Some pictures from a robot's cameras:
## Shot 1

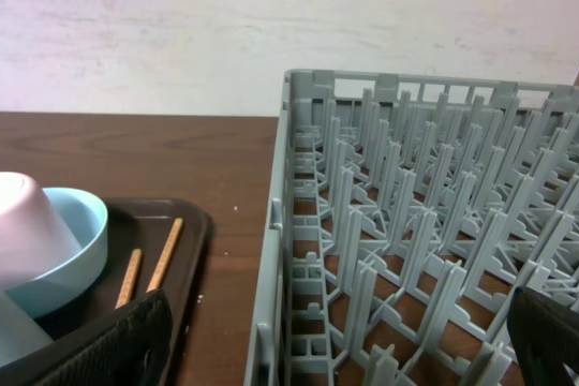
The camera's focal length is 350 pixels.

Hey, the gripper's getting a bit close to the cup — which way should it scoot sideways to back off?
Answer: right
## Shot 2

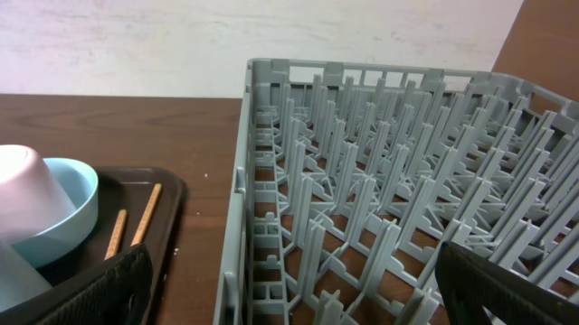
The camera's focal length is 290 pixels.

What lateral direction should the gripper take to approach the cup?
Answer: left
